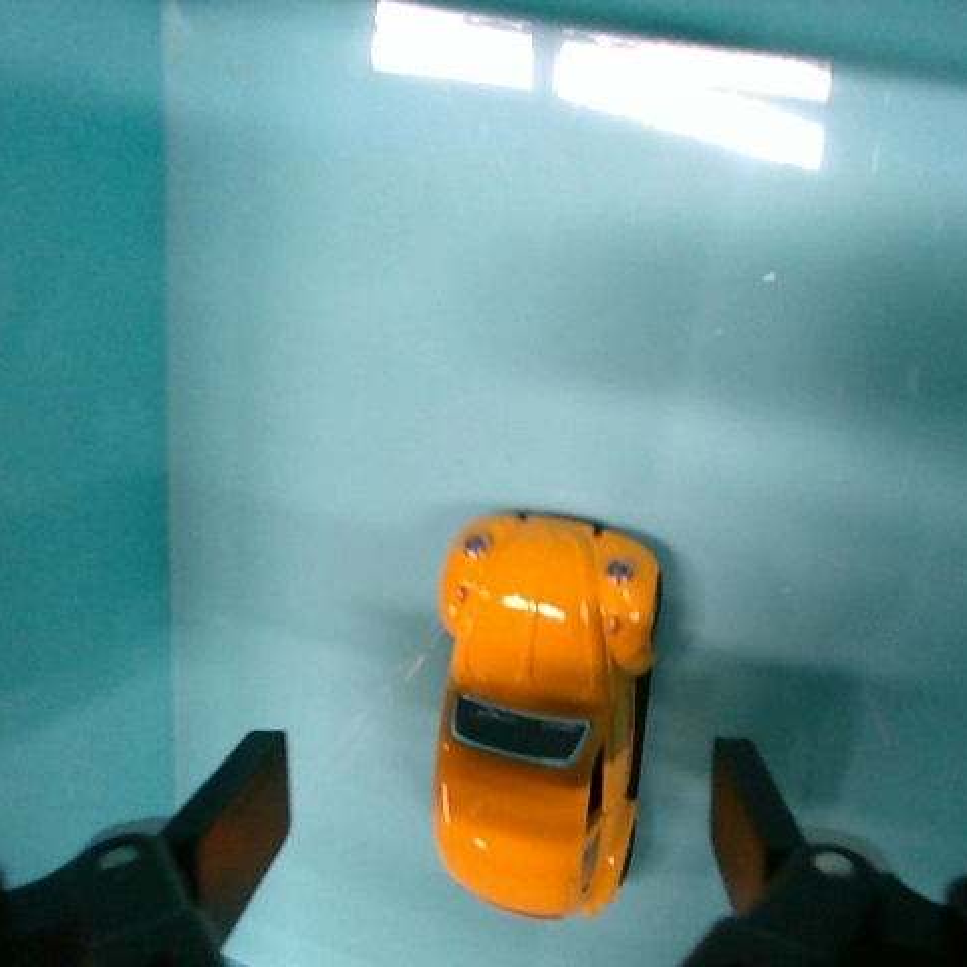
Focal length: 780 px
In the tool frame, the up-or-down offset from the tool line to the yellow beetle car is 0.014 m up.
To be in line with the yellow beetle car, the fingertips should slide 0.008 m right.
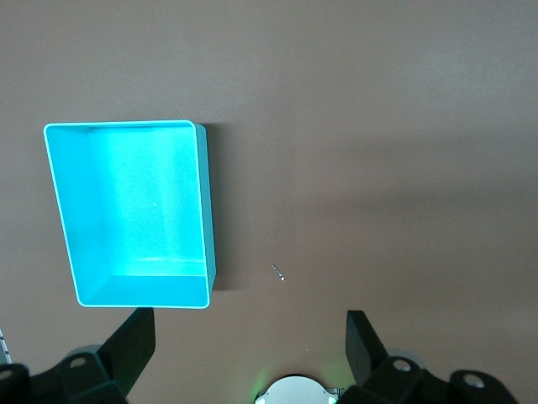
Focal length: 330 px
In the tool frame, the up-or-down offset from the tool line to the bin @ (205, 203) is 0.034 m up.
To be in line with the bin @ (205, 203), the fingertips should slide 0.098 m left.
